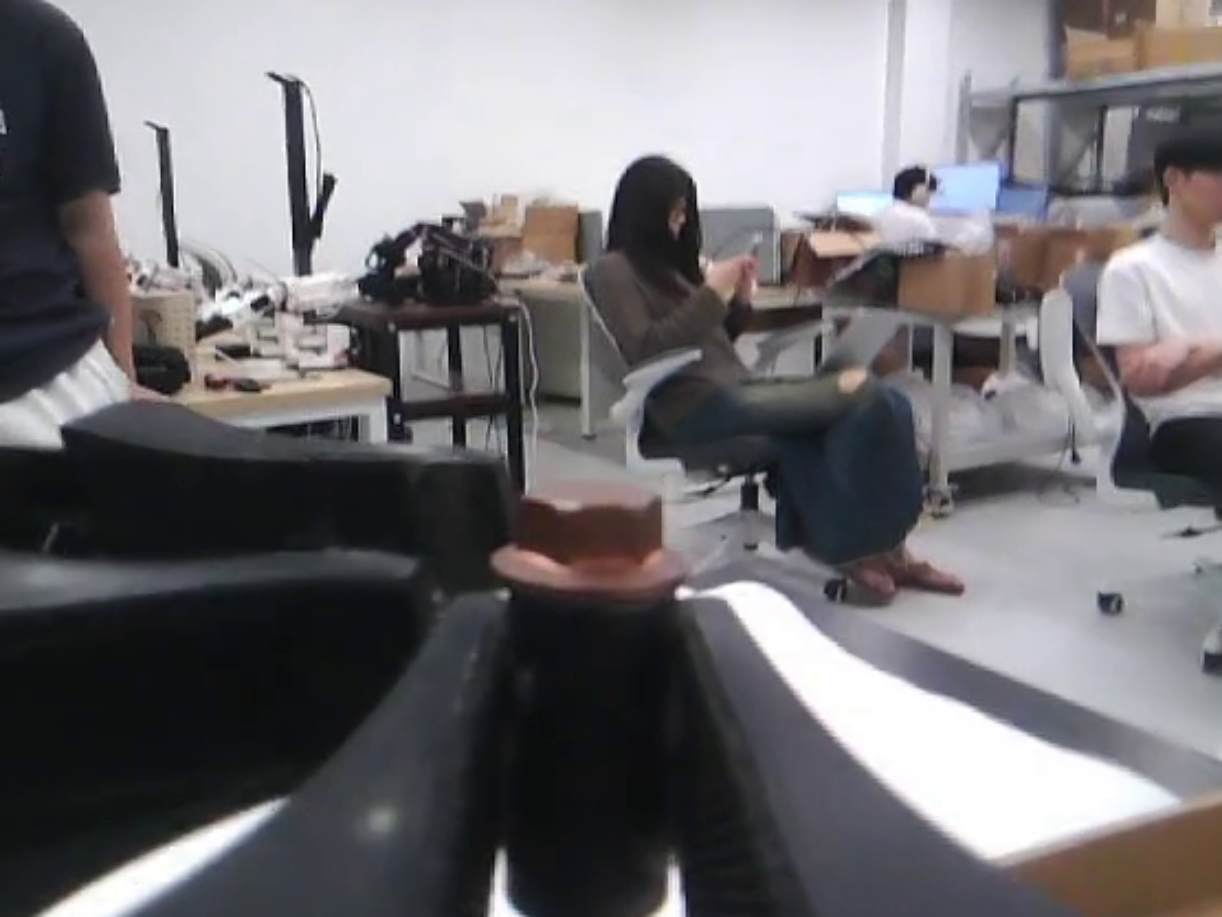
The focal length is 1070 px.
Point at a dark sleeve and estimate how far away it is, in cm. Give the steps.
Pixel: (80, 155)
Edge pixels: (57, 25), (85, 195)
Apparent size = sqrt((85 - 57)^2 + (195 - 25)^2) = 172 px
Physical size: about 21.6 cm
Depth = focal length * physical size / apparent size = 1070 * 21.6 / 172 = 134.4 cm
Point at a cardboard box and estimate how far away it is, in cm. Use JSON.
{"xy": [1218, 40], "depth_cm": 428.4}
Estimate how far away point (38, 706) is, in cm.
12.1
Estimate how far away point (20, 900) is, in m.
0.123
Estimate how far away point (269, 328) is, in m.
1.896
